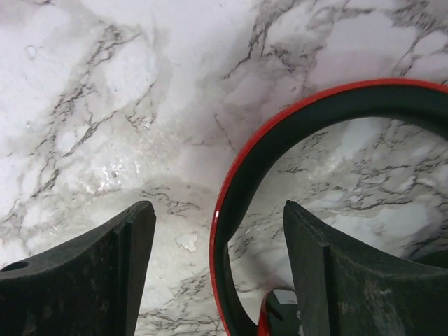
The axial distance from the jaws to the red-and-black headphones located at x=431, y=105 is 0.026 m.
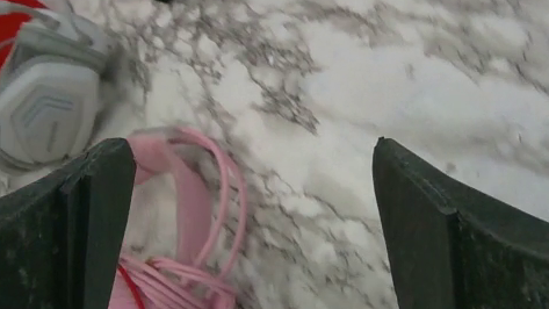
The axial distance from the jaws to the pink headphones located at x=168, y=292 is 0.020 m.
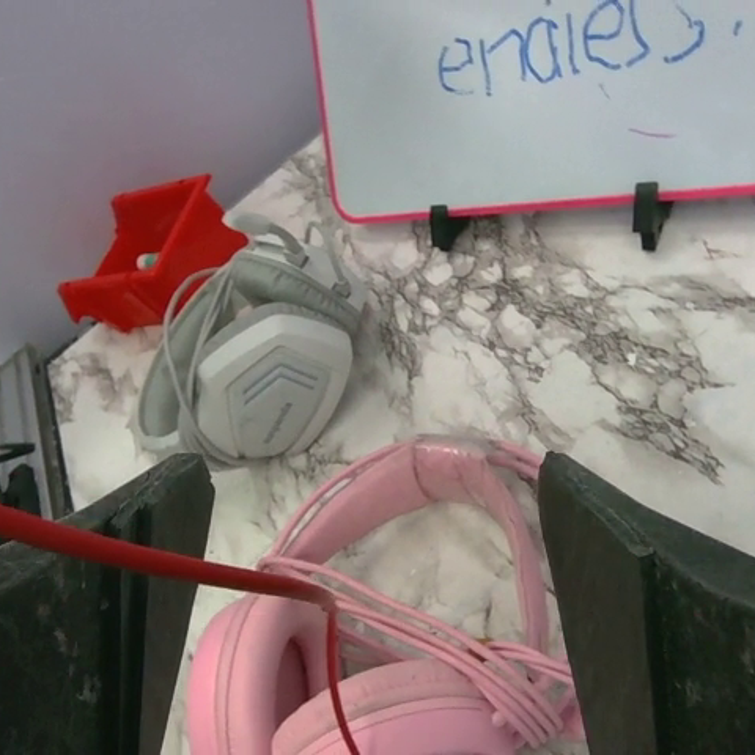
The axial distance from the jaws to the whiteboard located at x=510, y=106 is 0.360 m.
